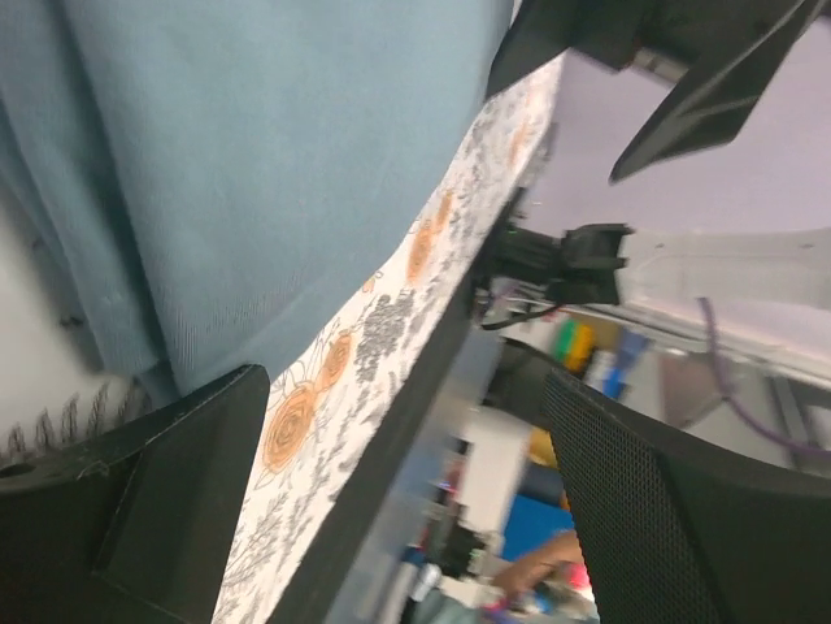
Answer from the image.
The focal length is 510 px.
In this image, how far are the gripper's fingertips from the blue cloth located at (172, 189)?
=> Looks like 0.080 m.
